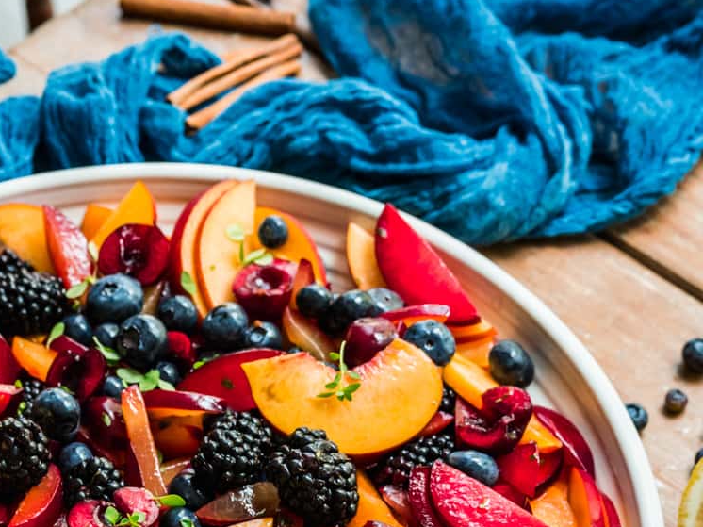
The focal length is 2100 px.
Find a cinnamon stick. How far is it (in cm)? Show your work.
Pixel: (204, 13)
Edges: (119, 1), (293, 24)
Apparent span = √((293 - 119)² + (24 - 1)²) = 176 px
True span ≈ 7.4 cm
Distance from the camera = focal length · true span / apparent span = 2100 · 7.4 / 176 = 88.3 cm
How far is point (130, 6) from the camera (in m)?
0.892
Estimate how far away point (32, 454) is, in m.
0.680
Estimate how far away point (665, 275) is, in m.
0.812
